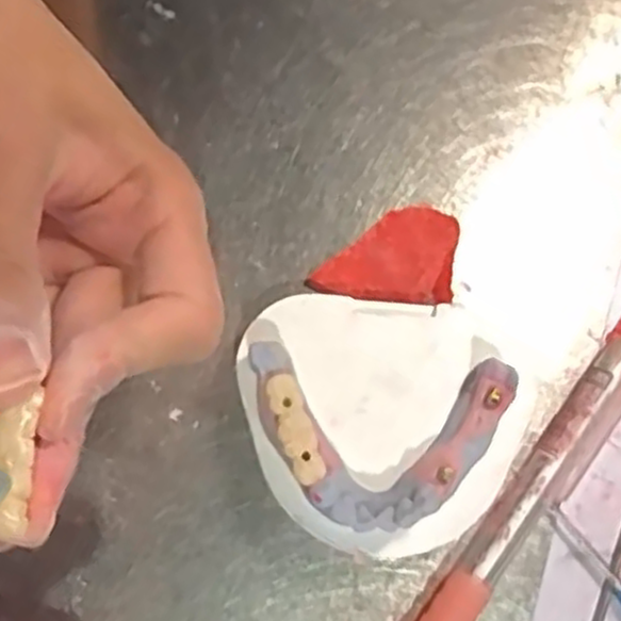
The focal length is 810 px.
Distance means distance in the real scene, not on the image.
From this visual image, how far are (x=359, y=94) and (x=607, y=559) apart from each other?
15.5 centimetres

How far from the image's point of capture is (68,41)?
0.195m

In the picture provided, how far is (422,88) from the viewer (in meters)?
0.254

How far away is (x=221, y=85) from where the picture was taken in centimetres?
25.3

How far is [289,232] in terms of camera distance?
244mm

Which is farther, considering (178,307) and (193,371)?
(193,371)

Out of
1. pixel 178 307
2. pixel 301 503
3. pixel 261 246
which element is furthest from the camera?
pixel 261 246

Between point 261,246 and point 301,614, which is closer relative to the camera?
point 301,614

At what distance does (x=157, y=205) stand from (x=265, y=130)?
6.8cm

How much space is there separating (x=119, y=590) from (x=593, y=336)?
15.5 centimetres

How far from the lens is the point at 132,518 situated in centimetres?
22.6

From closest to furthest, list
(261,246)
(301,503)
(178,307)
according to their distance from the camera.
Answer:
(178,307) → (301,503) → (261,246)

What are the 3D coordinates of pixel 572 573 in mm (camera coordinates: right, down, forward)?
(73, 74, 225)

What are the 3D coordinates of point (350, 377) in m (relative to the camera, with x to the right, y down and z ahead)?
(0.011, 0.018, 0.220)

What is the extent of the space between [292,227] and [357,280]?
26 mm

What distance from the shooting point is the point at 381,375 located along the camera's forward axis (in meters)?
0.220

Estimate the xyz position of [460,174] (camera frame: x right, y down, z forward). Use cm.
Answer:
(4.6, -4.1, 24.9)

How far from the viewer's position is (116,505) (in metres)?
0.227

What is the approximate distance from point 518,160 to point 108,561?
169 mm

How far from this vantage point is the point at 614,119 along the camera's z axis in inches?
10.01

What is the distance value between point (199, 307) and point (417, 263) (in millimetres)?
82

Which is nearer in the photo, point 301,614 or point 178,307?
point 178,307

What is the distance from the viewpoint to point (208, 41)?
25.6 centimetres
